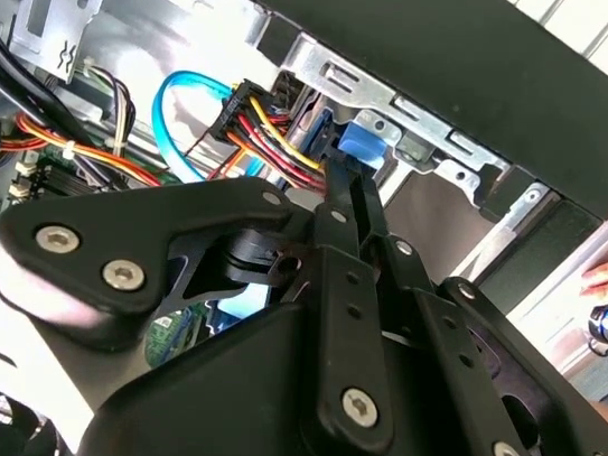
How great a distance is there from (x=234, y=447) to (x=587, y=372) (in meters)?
0.47

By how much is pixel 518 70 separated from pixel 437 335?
0.08 meters

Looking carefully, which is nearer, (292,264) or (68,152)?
(292,264)

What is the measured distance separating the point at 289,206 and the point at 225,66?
214 millimetres

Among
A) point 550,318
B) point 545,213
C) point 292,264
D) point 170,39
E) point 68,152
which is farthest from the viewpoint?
point 550,318

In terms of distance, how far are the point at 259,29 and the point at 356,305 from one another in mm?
87

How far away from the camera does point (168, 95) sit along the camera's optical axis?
30.7 centimetres

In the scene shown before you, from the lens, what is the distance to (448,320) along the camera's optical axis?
0.318ft

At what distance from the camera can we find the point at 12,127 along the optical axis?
29.4cm

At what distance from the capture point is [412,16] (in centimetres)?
11.9

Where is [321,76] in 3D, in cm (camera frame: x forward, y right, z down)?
(13.3, 0.5, -4.6)

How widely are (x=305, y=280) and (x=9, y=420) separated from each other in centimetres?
37.4

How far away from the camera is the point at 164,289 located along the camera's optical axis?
74 mm

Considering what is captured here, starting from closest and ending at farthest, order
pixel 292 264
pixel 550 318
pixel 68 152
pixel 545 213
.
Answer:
1. pixel 292 264
2. pixel 545 213
3. pixel 68 152
4. pixel 550 318

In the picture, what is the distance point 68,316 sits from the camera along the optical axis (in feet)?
0.22

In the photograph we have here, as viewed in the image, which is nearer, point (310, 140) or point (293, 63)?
point (293, 63)

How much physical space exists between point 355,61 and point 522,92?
0.05 metres

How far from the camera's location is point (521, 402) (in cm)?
9.6

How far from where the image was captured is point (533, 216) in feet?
0.50

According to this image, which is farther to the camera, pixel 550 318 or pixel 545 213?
pixel 550 318

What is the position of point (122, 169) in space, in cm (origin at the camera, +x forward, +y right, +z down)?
(23.3, -9.5, -3.1)

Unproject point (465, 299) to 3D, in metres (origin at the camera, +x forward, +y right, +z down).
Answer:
(0.115, 0.042, 0.019)

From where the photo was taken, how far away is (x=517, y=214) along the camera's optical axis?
0.15 metres
